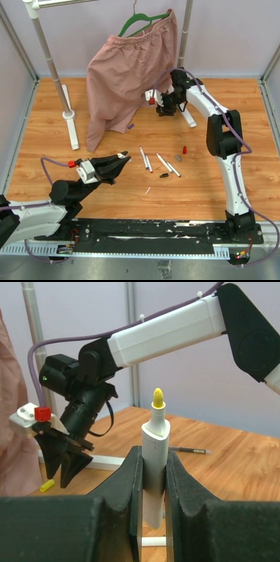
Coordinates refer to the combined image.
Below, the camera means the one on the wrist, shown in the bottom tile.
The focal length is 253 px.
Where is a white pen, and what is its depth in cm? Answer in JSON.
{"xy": [156, 448], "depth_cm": 10.8}
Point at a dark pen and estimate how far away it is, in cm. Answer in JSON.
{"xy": [191, 450], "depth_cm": 64.0}
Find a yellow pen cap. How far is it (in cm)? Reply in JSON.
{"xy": [47, 485], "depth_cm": 51.4}
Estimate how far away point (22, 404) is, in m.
0.54
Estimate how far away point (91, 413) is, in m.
0.45
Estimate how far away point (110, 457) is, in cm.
58.7
